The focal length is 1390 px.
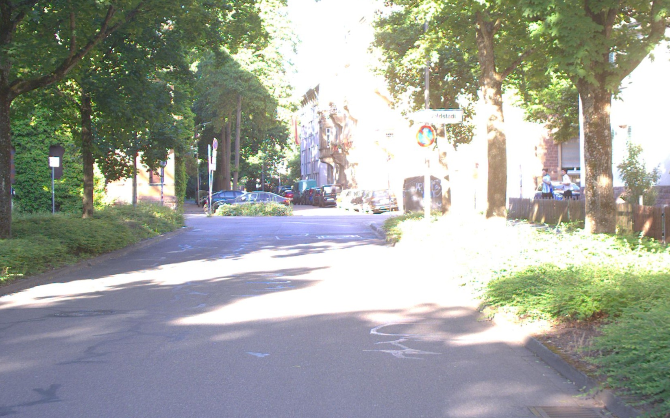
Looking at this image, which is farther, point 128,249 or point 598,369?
point 128,249

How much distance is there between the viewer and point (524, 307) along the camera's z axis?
16.2 metres

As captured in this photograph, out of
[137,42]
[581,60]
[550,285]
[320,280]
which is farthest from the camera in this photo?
[137,42]

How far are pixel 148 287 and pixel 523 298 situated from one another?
8289 millimetres

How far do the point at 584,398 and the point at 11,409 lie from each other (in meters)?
4.21

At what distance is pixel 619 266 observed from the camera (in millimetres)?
16078

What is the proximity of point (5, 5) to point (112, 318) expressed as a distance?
1594cm

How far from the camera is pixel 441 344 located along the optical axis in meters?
14.3

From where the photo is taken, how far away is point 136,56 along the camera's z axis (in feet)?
122

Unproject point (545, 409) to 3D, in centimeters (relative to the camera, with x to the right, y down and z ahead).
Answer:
(152, 144, 1003)

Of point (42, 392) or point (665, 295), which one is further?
point (665, 295)

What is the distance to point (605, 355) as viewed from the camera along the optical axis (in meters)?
11.9

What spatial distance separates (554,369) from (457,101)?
28648 mm

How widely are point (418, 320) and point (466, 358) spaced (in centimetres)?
380

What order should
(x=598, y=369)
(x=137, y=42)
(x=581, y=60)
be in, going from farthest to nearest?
(x=137, y=42) → (x=581, y=60) → (x=598, y=369)

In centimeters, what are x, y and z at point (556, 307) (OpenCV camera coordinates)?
(234, 103, 1472)

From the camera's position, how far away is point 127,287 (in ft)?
75.0

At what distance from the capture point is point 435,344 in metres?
14.1

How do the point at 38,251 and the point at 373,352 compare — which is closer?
the point at 373,352

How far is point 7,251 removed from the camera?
23.5 meters

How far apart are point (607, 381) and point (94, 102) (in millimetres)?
32227

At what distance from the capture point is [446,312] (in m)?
17.6

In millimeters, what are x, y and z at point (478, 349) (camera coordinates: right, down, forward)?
(1409, 1372, 13671)
